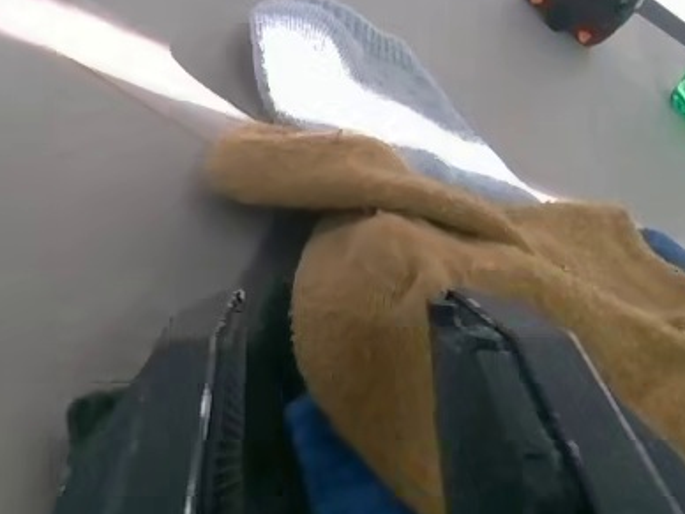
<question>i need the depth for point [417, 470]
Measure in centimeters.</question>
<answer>11.2 cm.</answer>
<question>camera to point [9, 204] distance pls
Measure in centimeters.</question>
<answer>15.9 cm.</answer>
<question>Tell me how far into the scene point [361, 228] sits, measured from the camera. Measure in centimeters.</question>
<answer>14.8 cm.</answer>
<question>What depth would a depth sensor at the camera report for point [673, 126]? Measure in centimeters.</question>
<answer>46.6 cm.</answer>
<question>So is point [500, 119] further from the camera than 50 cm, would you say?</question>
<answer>No.</answer>
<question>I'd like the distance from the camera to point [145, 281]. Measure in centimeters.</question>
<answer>16.5 cm.</answer>
